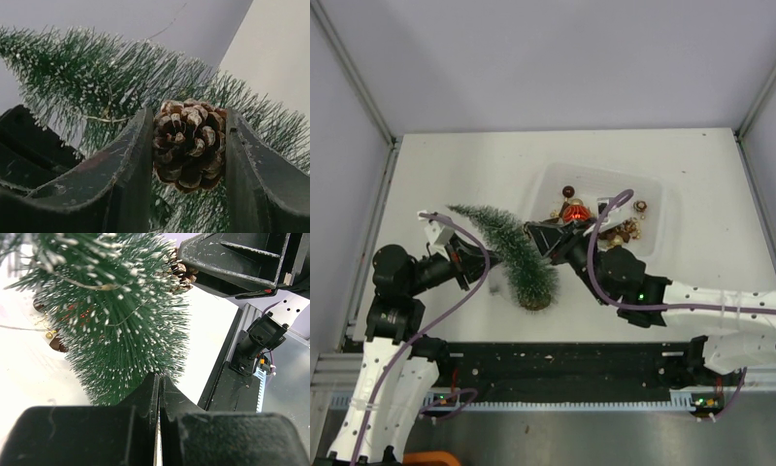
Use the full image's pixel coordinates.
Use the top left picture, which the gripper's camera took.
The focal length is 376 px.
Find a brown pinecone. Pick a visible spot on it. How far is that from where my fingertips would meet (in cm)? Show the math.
Where the fingertips would meet: pixel (192, 118), depth ≈ 14.9 cm
Brown pinecone: pixel (190, 145), depth ≈ 13.8 cm
Ahead = object depth - fingertip depth = 13.8 - 14.9 = -1.1 cm
Right of the fingertips ≈ -0.1 cm
Down from the fingertips ≈ 0.8 cm
Straight-line distance = sqrt(ahead^2 + right^2 + down^2) = sqrt((-1.1)^2 + (-0.1)^2 + 0.8^2) = 1.4 cm
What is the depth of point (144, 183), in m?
0.087
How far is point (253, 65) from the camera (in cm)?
67.0
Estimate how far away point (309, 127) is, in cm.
50.6
